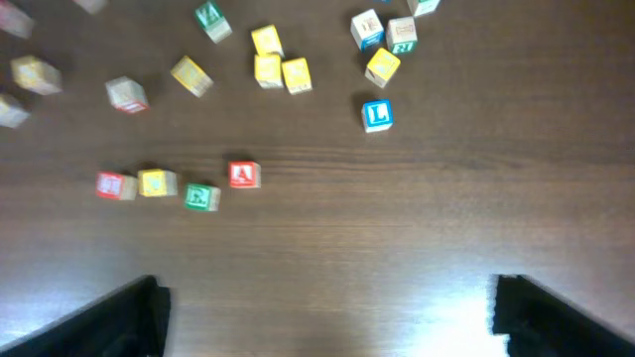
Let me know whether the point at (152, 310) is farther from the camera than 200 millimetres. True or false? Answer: false
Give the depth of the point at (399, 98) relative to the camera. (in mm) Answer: 423 millimetres
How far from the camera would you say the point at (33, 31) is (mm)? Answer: 454 millimetres
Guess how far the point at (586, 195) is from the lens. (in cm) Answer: 40.3 centimetres
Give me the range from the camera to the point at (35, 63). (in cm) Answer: 41.6 centimetres
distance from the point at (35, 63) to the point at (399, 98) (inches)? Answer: 18.8 inches
